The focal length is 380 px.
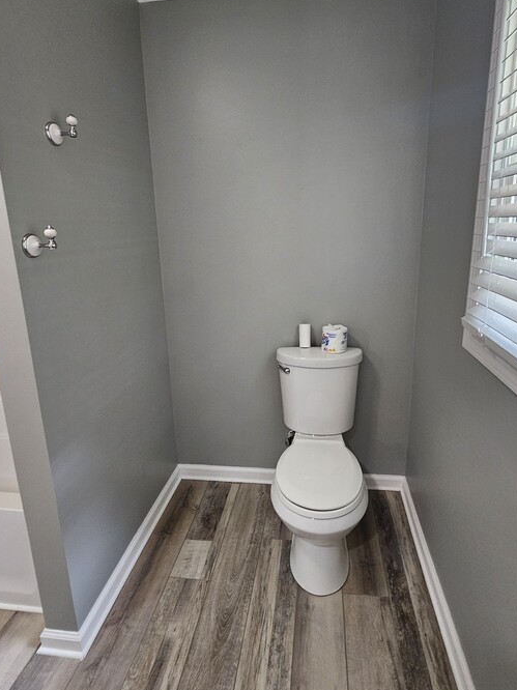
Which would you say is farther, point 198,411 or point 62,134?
point 198,411

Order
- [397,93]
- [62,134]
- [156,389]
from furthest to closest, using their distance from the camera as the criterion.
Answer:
[156,389] → [397,93] → [62,134]

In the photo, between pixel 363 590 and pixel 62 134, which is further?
pixel 363 590

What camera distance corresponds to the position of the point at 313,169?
5.38ft

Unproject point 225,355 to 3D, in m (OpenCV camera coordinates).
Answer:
(-0.17, 0.04, 1.99)

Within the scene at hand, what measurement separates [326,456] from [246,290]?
84 cm

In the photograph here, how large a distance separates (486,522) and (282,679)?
2.69 ft

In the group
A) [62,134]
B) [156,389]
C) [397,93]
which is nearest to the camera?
[62,134]

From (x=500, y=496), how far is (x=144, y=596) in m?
1.35

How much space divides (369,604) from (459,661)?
1.12ft

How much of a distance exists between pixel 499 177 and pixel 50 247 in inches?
48.7

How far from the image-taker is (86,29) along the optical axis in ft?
4.09

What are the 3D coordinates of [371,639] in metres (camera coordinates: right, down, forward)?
(0.39, 1.00, 1.40)

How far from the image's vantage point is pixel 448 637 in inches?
52.2

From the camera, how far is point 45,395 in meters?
1.16

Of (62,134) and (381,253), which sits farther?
(381,253)

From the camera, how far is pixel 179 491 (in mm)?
2168

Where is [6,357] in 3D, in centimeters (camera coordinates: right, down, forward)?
(-70, 3, 111)

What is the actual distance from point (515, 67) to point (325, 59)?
94cm

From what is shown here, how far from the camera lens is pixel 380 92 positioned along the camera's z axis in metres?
1.50

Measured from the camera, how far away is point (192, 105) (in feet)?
5.39

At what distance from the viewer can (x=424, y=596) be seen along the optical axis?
4.97ft

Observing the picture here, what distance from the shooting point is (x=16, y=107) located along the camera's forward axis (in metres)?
0.99
